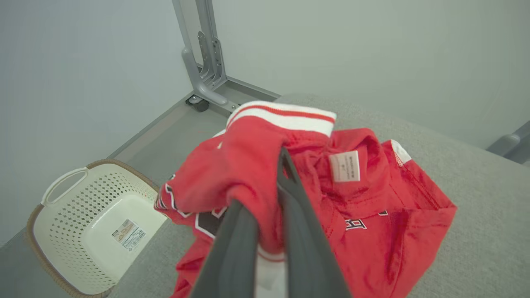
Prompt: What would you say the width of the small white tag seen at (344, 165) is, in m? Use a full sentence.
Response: A grasp on the small white tag seen at (344, 165) requires a jaw opening of about 0.025 m.

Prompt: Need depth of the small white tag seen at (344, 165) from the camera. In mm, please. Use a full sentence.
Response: The distance between the lens and the small white tag seen at (344, 165) is 194 mm.

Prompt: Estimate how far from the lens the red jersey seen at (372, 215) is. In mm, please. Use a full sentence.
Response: Measured from the camera, the red jersey seen at (372, 215) is 204 mm away.

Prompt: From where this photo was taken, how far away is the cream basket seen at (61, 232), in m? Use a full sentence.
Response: From the viewpoint of this photo, the cream basket seen at (61, 232) is 0.472 m away.

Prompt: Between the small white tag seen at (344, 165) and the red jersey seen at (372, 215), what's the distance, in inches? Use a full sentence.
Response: Taking depth into account, the small white tag seen at (344, 165) and the red jersey seen at (372, 215) are 2.5 in apart.

